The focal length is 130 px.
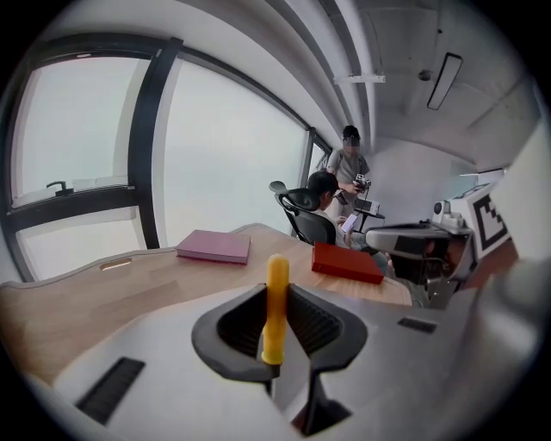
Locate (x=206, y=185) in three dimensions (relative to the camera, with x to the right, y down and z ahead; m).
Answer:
(-0.482, -0.243, 0.836)

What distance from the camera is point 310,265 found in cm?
43.6

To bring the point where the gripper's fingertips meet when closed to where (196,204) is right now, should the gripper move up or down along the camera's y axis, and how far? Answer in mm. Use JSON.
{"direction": "up", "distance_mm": 162}

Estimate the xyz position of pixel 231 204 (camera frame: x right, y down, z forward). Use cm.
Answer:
(-36.5, -13.1, 105.3)

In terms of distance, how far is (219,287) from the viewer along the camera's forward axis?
29.2cm

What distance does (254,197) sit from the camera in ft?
4.060

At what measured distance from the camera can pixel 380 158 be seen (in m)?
2.270

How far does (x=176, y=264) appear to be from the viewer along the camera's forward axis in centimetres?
32.9

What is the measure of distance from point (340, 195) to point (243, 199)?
106.1cm

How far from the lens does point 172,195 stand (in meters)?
0.679

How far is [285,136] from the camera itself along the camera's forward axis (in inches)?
51.35

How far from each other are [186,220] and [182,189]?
213 mm

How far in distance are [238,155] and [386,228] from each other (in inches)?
41.98

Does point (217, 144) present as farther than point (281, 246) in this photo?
Yes

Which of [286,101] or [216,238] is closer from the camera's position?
[216,238]

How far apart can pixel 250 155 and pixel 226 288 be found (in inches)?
41.52

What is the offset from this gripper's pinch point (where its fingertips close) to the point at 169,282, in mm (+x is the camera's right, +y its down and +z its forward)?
(-281, 109, 152)

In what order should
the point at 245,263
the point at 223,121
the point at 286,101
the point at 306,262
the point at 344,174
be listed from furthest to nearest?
the point at 344,174
the point at 286,101
the point at 223,121
the point at 306,262
the point at 245,263

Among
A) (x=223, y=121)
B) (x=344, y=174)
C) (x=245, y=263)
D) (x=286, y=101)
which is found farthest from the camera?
(x=344, y=174)

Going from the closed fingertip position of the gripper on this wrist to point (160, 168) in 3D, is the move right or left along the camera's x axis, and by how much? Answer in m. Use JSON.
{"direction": "left", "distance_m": 0.661}

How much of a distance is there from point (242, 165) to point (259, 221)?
61.7cm

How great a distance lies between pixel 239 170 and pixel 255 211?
445 millimetres

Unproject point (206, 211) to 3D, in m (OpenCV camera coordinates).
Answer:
(-0.507, -0.064, 0.894)

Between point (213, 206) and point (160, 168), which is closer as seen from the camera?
point (160, 168)

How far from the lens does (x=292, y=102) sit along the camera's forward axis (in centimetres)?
100.3

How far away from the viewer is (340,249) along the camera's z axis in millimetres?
502

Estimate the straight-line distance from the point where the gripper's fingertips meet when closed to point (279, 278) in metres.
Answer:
0.014
